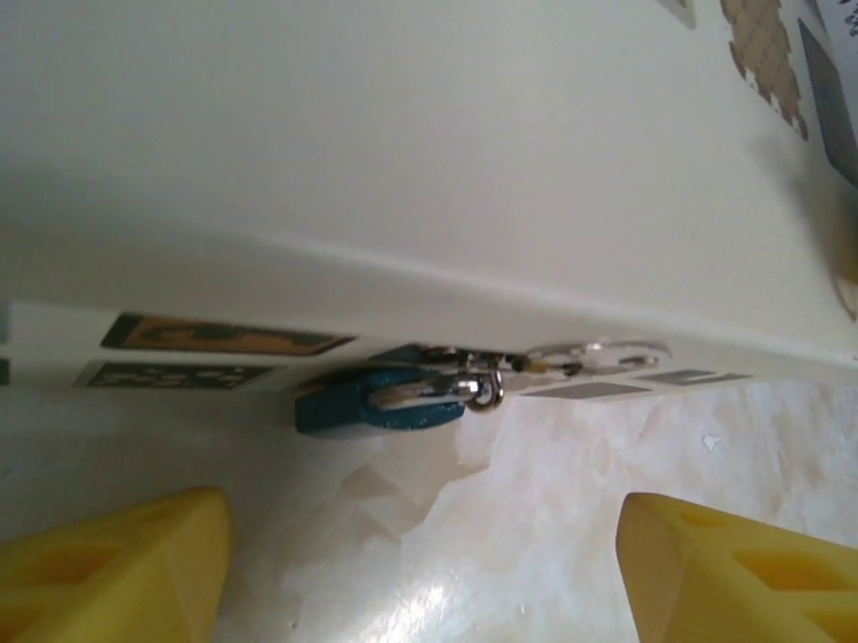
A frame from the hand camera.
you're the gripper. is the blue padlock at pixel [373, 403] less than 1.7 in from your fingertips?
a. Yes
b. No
a
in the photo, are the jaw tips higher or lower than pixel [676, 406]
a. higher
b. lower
b
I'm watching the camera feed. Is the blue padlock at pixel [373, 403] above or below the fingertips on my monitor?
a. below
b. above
b
